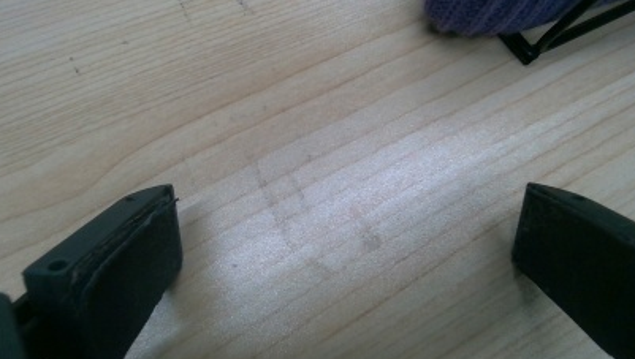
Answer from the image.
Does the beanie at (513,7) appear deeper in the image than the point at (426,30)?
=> No.
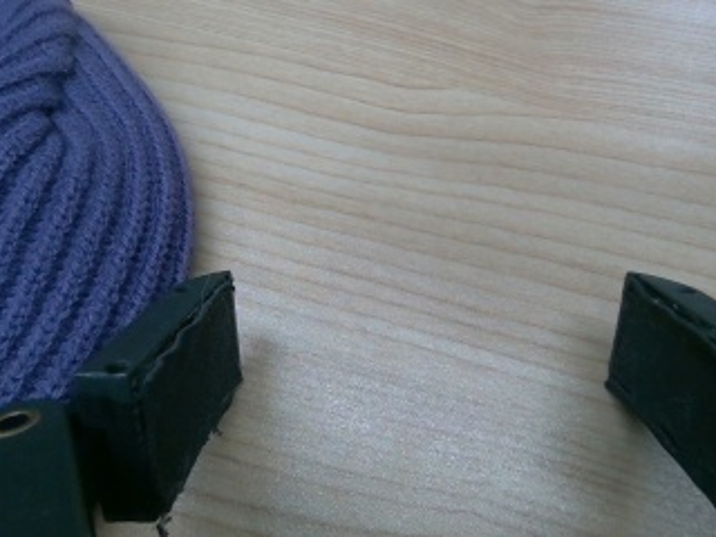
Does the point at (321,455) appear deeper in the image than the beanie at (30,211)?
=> No.
